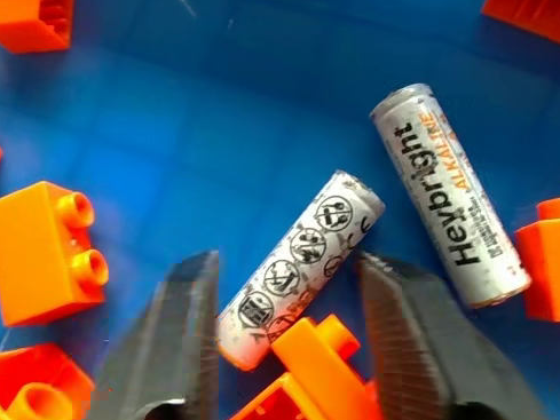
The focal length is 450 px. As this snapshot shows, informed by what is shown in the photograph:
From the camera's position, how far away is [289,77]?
0.430 ft

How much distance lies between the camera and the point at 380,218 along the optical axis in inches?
4.76

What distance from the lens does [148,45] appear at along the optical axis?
0.458 ft

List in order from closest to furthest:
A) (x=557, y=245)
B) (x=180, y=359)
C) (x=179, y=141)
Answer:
1. (x=180, y=359)
2. (x=557, y=245)
3. (x=179, y=141)

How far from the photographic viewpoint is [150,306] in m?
0.074

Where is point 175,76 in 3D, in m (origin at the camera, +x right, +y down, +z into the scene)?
(-0.032, -0.041, 0.136)

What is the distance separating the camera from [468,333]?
0.231 feet

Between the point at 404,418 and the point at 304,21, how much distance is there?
0.355ft

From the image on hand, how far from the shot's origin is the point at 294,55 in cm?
13.2

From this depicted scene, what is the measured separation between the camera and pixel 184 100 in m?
0.134

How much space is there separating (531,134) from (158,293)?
0.330 ft

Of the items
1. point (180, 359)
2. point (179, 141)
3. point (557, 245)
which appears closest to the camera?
point (180, 359)

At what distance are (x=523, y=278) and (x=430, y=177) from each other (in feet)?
0.098

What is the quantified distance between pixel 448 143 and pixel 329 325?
0.051 metres

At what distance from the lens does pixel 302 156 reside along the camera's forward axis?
12.7 cm

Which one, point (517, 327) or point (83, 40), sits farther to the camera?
point (83, 40)

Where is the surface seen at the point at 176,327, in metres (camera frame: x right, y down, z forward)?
(-0.016, 0.019, 0.069)

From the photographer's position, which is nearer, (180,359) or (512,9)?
(180,359)

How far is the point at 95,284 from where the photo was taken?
0.115 metres

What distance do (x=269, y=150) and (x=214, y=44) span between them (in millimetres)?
38

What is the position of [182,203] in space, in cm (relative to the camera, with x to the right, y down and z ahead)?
(-2.8, -0.2, 12.8)
